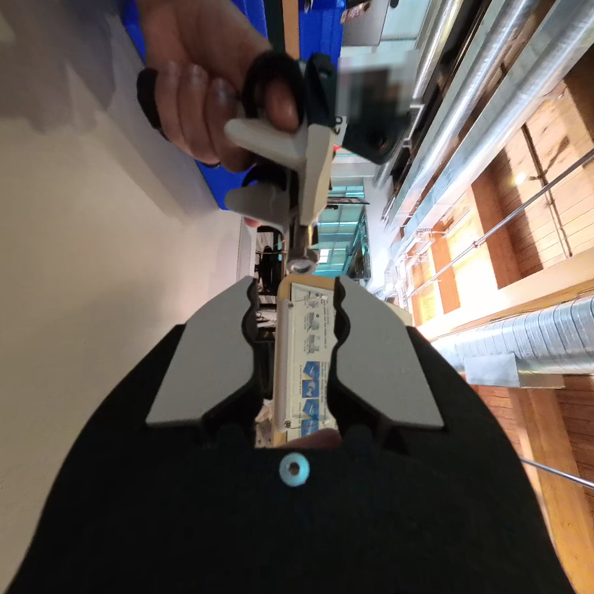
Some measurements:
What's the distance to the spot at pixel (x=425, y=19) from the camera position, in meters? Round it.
3.86 m
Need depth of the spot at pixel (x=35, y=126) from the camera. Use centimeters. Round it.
15 cm
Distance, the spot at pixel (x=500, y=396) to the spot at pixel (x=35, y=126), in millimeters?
4492 mm
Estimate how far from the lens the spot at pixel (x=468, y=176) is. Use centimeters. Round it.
315 cm
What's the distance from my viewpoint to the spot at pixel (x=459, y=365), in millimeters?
2803 mm
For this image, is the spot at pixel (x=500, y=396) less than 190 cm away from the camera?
nope
